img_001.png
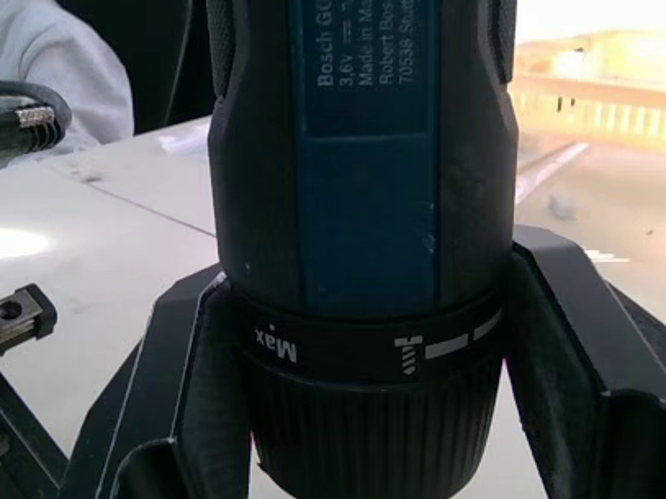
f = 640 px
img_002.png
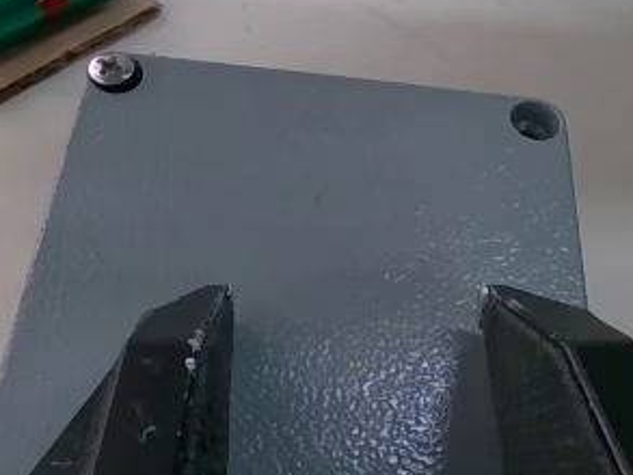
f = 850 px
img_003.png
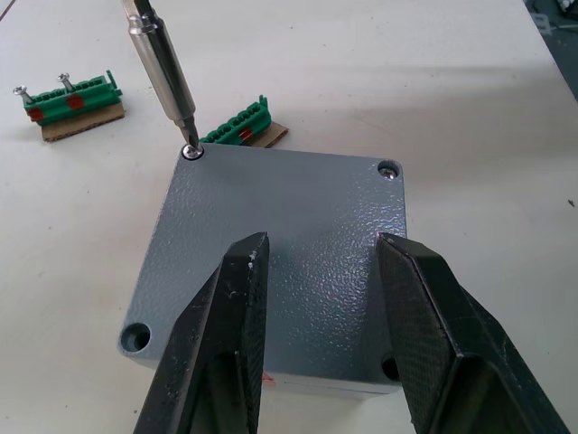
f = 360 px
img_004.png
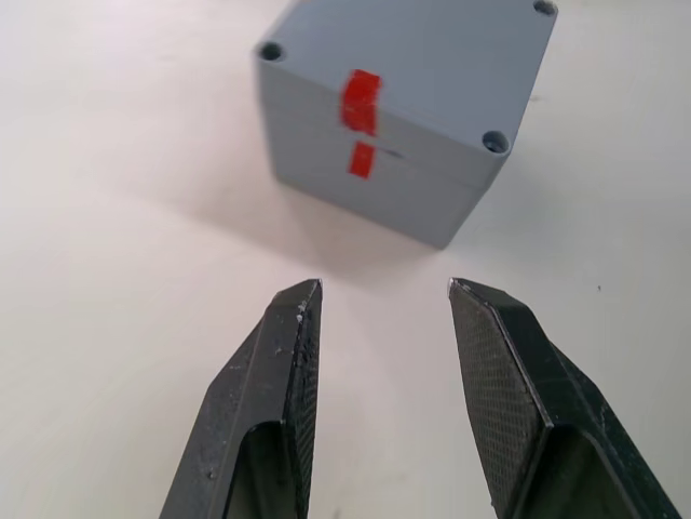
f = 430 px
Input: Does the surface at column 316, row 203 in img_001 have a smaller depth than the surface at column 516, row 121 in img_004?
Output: Yes.
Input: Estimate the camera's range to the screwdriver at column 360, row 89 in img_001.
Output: 6.4 cm.
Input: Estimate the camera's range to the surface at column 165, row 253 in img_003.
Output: 10.3 cm.
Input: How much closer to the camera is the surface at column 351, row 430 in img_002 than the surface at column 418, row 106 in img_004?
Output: 2.2 cm.
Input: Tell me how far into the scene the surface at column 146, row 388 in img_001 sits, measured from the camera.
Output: 6.5 cm.
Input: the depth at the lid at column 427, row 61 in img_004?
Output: 12.8 cm.
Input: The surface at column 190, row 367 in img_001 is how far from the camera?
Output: 6.8 cm.
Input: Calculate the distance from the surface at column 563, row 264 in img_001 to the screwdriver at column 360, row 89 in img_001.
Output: 3.3 cm.
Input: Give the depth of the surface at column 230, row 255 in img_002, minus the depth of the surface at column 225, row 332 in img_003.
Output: 4.8 cm.
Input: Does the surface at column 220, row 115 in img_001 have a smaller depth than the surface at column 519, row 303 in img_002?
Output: Yes.
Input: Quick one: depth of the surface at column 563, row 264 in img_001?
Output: 7.6 cm.
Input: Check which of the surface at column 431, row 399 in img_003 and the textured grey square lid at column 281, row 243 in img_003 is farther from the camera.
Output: The textured grey square lid at column 281, row 243 in img_003.
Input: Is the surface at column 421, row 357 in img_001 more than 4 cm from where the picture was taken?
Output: Yes.
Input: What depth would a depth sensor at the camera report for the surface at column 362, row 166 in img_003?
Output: 11.8 cm.
